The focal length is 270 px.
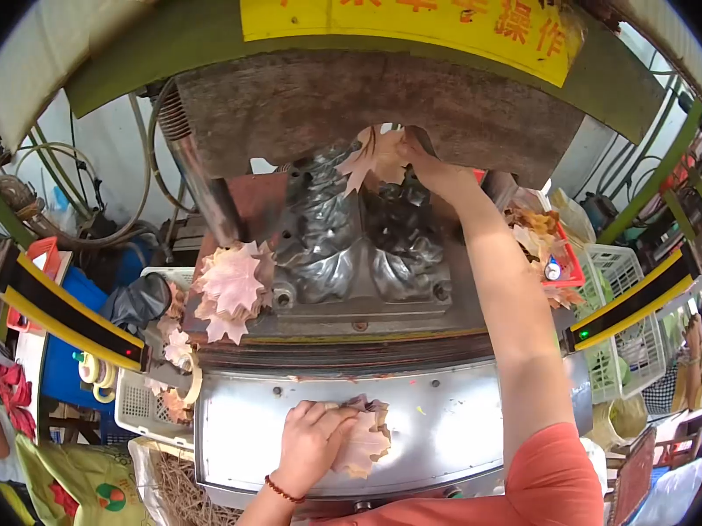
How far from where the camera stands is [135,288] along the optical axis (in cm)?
57.6

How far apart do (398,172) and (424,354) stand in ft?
0.853

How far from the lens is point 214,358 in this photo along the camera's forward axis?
0.344 meters

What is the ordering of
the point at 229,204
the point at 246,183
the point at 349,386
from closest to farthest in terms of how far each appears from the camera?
the point at 229,204 → the point at 349,386 → the point at 246,183

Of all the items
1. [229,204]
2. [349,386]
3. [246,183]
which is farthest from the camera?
[246,183]

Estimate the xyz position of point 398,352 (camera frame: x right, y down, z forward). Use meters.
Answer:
(0.066, 0.125, 0.358)

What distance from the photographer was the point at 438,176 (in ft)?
0.927

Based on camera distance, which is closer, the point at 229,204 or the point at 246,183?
the point at 229,204

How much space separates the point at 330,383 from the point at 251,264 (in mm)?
214

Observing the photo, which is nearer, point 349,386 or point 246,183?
point 349,386

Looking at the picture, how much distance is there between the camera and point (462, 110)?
100 millimetres

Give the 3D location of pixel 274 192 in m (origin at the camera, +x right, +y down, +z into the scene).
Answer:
(-0.129, -0.118, 0.432)

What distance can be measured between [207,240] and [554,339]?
46.6 cm

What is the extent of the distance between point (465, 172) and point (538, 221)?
12.81 inches

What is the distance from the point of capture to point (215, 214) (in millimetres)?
321

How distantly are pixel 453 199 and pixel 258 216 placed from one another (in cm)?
28.9

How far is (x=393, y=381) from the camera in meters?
0.407

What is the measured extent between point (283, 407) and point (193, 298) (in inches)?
8.24

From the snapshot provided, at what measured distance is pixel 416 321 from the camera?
32.2cm

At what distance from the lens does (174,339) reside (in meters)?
0.575

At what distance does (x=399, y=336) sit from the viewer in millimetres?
337

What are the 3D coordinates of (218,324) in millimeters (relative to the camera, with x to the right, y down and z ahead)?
(-171, 79, 311)
